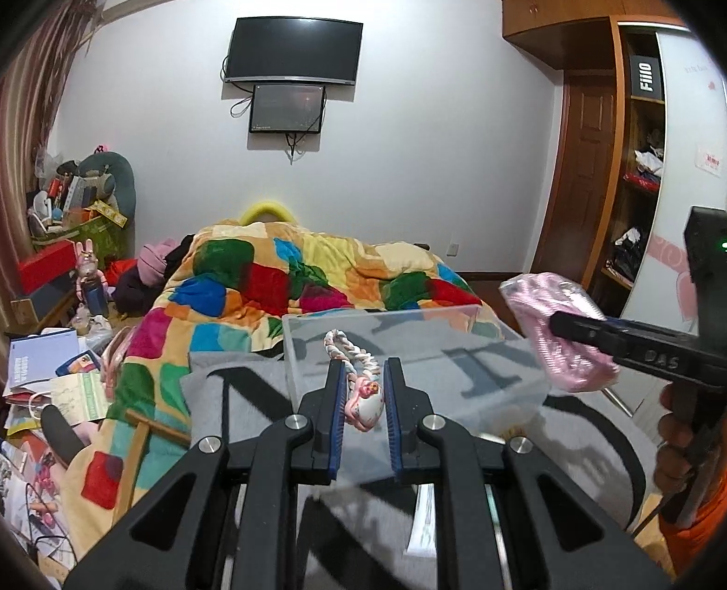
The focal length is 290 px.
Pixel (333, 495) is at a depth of 18.4 cm.
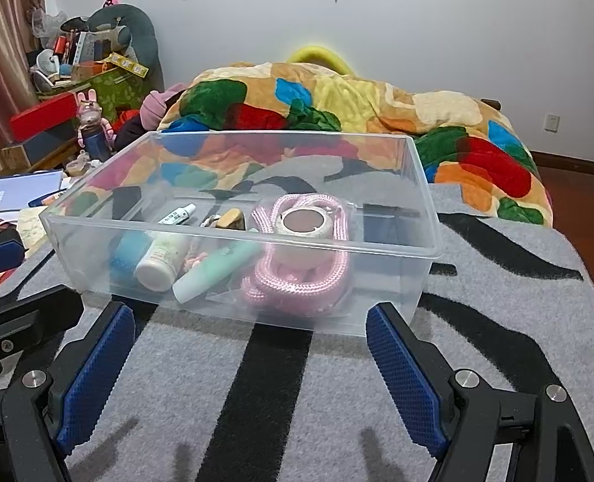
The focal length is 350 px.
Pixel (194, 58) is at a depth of 165.2 cm.
